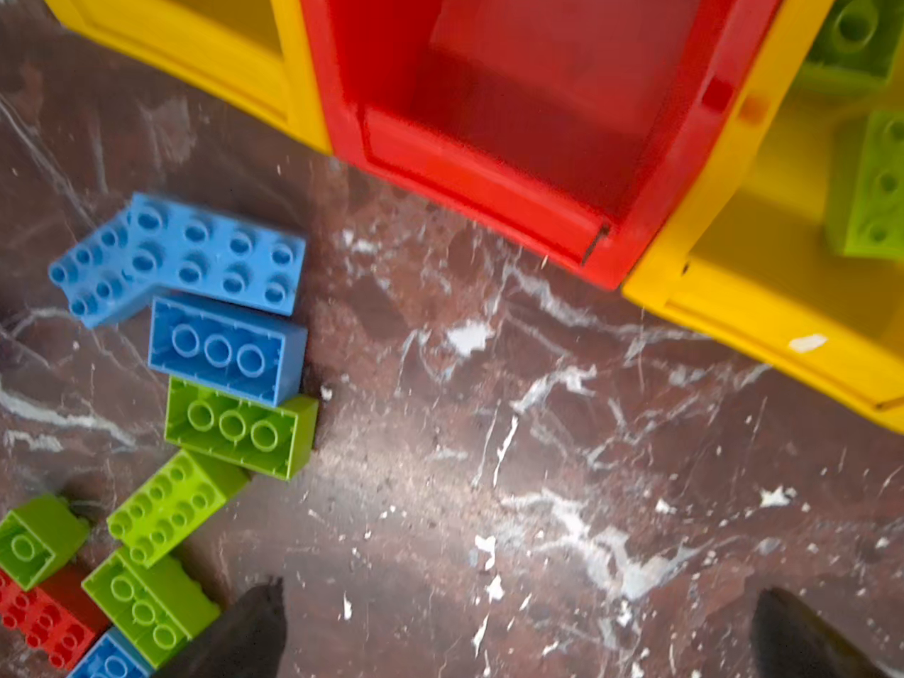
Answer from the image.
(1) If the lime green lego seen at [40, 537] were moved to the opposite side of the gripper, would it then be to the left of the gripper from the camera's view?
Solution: no
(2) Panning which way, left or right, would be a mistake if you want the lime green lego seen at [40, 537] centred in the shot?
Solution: right
